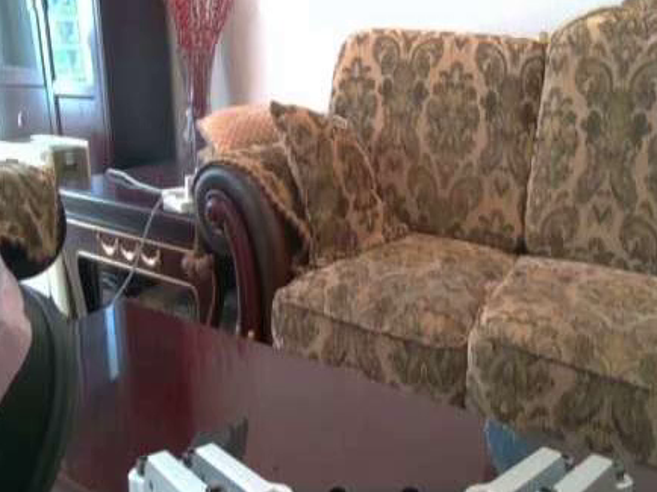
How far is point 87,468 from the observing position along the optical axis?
596 millimetres

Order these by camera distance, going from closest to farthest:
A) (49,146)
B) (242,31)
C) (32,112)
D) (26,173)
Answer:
(26,173) < (49,146) < (242,31) < (32,112)

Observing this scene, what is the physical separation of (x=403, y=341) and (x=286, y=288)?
365 mm

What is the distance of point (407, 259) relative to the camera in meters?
1.41

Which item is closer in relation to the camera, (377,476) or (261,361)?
(377,476)

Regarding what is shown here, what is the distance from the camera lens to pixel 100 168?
246.8cm

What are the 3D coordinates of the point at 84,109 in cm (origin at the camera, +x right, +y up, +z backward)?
(-122.4, 51.0, -249.4)

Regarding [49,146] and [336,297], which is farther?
[49,146]

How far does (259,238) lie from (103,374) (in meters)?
0.65

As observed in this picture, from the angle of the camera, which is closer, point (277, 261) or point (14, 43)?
point (277, 261)

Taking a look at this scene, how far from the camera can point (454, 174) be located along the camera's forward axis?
5.409 ft

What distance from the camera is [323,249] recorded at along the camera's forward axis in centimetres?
142.2

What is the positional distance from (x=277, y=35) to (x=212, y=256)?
111.1 centimetres

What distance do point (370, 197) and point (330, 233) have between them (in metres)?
0.20

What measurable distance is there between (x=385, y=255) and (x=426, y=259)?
119 mm

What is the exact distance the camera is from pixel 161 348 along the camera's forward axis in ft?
2.82

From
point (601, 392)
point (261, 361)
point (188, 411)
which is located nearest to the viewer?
point (188, 411)

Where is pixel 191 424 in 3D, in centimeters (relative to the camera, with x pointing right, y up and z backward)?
(-18.8, -18.4, -67.3)

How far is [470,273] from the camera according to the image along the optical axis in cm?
136.9

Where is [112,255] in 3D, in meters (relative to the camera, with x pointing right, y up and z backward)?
(-0.821, -0.026, -1.883)

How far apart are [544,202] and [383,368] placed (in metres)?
0.72

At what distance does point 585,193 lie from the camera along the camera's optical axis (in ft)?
4.77

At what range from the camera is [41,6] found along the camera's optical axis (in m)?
2.52
